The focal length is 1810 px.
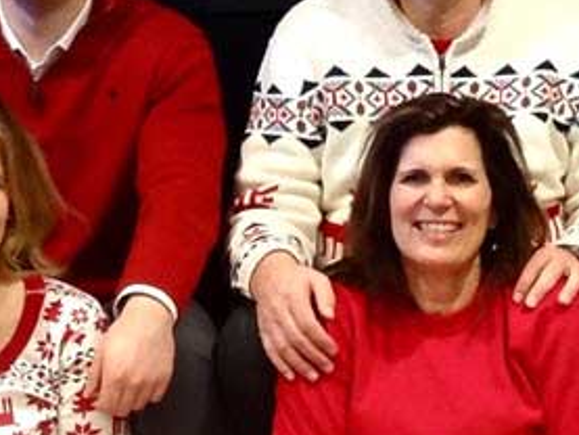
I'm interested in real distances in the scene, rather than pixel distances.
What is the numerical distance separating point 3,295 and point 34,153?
0.60 feet

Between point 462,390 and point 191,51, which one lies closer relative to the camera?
point 462,390

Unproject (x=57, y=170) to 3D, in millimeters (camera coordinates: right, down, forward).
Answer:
(-316, -63, 2499)

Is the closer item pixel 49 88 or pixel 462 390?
pixel 462 390

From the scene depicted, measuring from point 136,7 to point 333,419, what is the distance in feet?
2.41

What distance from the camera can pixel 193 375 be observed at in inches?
88.9

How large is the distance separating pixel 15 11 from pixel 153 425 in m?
0.63

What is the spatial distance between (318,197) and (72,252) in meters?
0.34

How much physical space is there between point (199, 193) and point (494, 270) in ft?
1.43

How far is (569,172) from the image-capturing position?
2.47 m

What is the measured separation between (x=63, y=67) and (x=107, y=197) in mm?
188

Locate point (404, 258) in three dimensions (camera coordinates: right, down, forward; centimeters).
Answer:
(14, 5, 220)

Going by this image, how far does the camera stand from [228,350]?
228 centimetres

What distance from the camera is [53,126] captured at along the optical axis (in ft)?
8.18

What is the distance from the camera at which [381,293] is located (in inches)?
86.3

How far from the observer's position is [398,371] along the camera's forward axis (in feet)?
7.03

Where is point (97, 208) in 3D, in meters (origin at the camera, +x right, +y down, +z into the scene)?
(-0.26, -0.01, 2.48)

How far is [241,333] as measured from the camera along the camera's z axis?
228cm

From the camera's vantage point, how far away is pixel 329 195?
245 cm

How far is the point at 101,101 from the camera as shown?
98.4 inches
